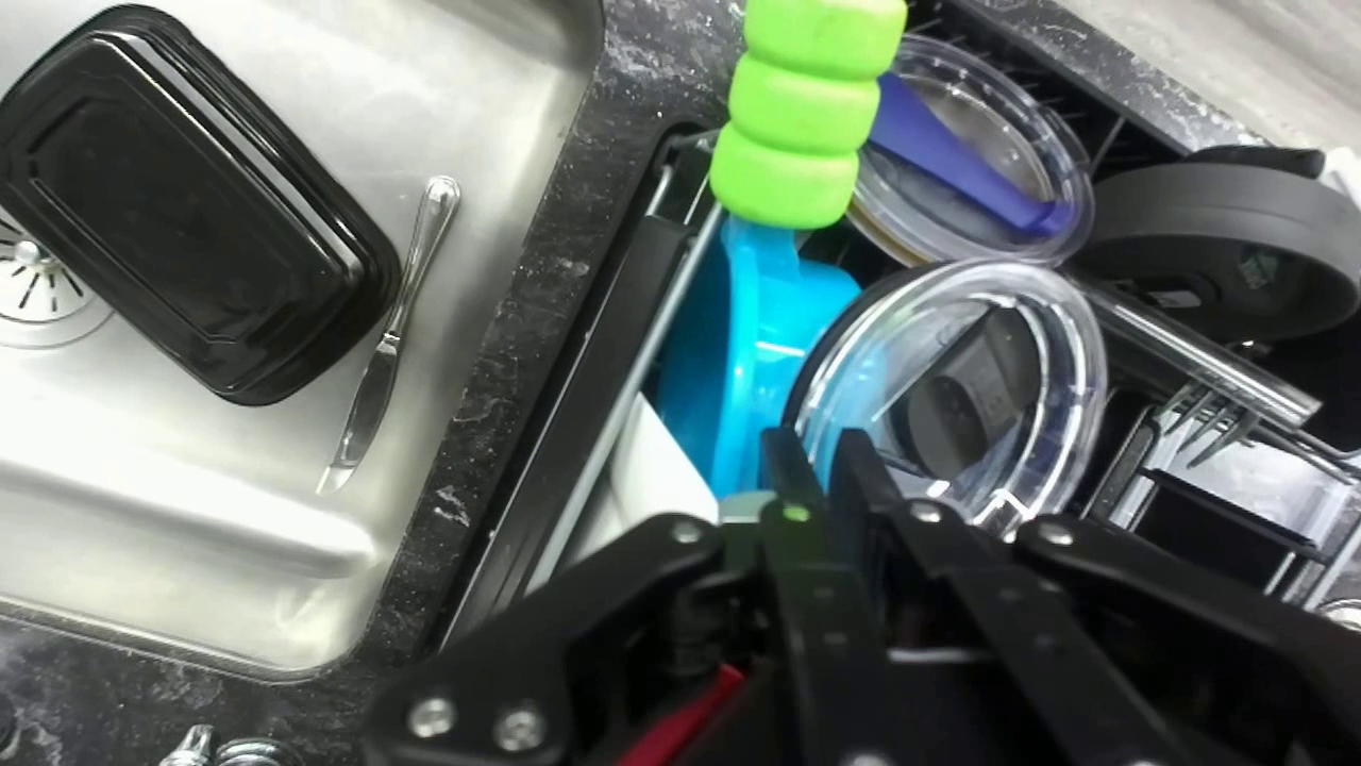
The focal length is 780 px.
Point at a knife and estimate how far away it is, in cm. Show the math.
Pixel: (395, 329)
Endpoints: (338, 488), (449, 179)
Apparent span = √((449 - 338)² + (488 - 179)²) = 328 px
Actual span ≈ 22.6 cm
Distance = focal length · actual span / apparent span = 780 · 22.6 / 328 = 53.7 cm
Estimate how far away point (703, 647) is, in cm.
12.3
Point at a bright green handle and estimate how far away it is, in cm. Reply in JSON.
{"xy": [793, 137], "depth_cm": 18.7}
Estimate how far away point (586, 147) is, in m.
0.37
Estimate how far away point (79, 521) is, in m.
0.48
